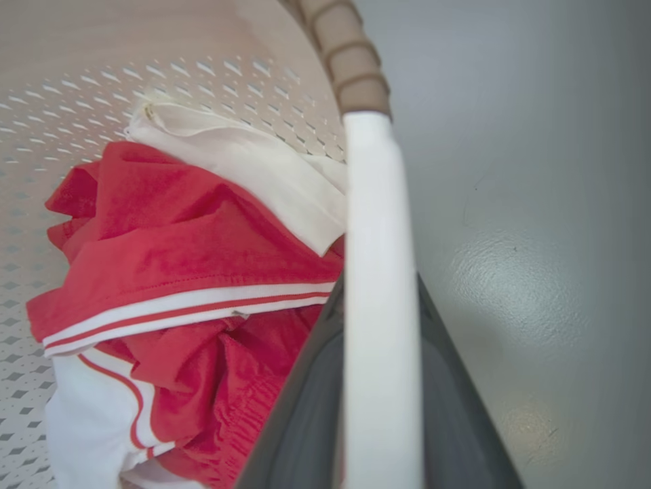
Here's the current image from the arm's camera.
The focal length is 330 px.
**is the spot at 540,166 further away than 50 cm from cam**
no

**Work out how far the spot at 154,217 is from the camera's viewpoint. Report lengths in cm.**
I'd say 17.3 cm.

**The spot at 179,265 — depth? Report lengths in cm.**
16.0 cm.

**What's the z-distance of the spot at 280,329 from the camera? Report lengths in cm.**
Approximately 17.1 cm.

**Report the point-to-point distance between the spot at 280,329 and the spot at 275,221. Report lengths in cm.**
Around 5.5 cm, point to point.

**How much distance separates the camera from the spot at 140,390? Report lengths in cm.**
17.1 cm from the camera.

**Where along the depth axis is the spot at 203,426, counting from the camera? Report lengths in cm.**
Its depth is about 16.1 cm.

